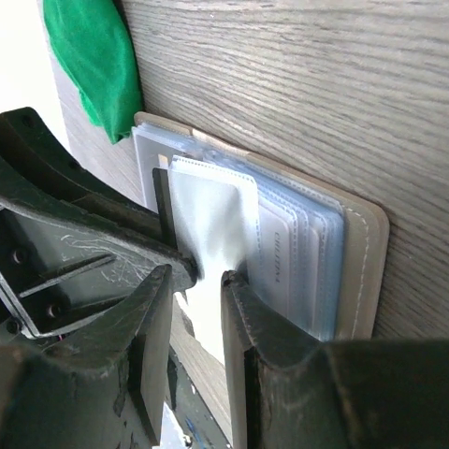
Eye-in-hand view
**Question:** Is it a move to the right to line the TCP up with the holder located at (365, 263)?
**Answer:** yes

